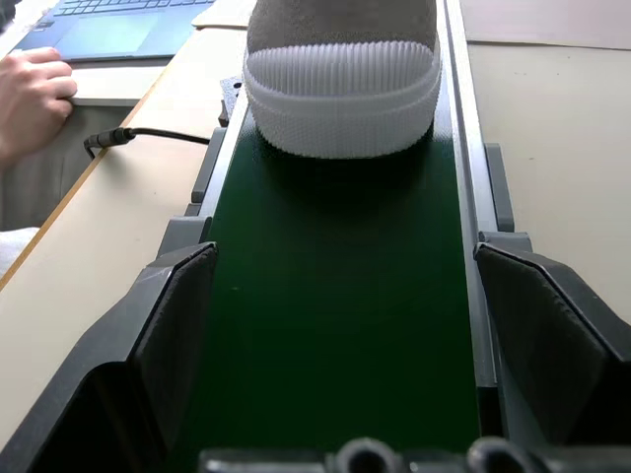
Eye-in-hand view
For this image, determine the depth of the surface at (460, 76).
roughly 16.4cm
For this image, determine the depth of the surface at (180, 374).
roughly 7.2cm
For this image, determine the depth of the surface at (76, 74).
roughly 39.1cm
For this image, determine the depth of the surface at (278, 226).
roughly 12.5cm
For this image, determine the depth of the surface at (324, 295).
roughly 11.0cm
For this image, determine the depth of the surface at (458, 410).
roughly 8.9cm
